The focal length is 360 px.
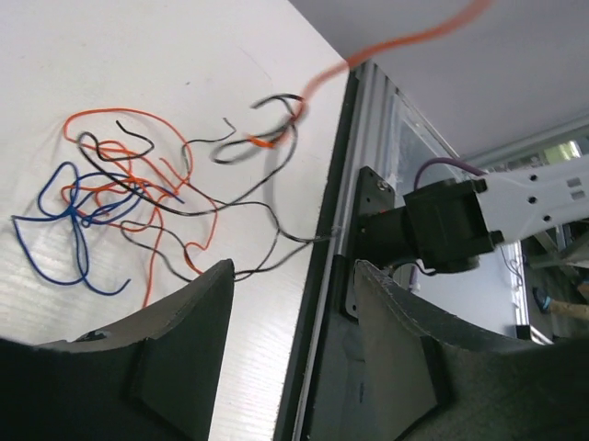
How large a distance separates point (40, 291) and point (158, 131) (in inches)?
5.73

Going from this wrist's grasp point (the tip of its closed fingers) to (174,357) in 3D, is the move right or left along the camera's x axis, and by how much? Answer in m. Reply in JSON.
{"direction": "left", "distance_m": 0.025}

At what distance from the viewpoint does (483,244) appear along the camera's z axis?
1.026 feet

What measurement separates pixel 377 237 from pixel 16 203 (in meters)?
0.318

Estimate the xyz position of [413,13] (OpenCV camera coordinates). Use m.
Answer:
(0.164, -0.299, 0.502)

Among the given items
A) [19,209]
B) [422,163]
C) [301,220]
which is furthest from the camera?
[422,163]

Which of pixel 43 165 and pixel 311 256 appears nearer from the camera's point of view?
pixel 43 165

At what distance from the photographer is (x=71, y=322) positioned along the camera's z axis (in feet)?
0.720

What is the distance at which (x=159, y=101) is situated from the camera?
11.75 inches

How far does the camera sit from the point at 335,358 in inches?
14.13

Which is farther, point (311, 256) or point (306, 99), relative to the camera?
point (306, 99)

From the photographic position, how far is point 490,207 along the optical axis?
310 millimetres

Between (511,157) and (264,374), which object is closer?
(264,374)

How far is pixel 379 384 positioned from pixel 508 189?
26.4cm

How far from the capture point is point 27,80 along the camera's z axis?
0.235 meters

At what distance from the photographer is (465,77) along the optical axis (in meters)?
0.573

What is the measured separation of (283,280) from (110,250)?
154 millimetres

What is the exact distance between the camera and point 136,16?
30.2cm

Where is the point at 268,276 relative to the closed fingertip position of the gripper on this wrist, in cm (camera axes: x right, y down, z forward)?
(-2.5, 2.9, 18.2)

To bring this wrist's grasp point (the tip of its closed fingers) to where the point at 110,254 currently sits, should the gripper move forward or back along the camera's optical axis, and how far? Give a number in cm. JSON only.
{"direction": "forward", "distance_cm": 9.5}

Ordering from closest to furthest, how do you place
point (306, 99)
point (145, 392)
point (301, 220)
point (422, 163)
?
point (145, 392) → point (301, 220) → point (306, 99) → point (422, 163)

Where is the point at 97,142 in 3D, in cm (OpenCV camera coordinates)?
(-14.3, -6.0, 25.6)

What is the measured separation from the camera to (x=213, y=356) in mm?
112

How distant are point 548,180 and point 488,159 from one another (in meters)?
0.445

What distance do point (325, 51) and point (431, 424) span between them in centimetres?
50.4

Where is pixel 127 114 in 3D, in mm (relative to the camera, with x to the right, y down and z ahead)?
(-131, -86, 277)

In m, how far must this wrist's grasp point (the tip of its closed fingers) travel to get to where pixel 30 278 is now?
0.168
